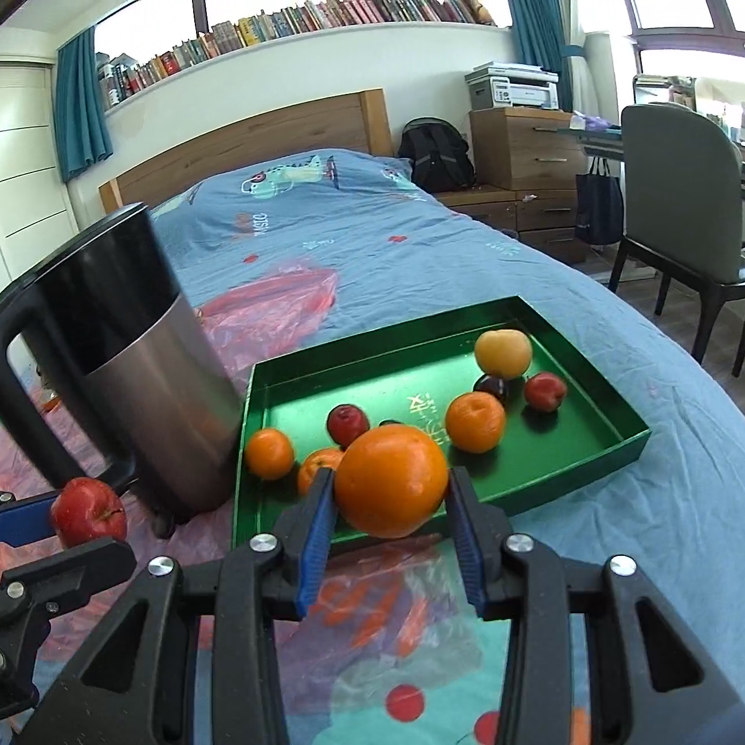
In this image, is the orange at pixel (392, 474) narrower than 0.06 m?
Yes
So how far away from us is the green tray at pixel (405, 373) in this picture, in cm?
Approximately 34.7 cm
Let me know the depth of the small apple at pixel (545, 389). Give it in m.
Approximately 0.261 m
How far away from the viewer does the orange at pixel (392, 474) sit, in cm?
Approximately 10.2 cm
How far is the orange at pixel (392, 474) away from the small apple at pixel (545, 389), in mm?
Approximately 202 mm
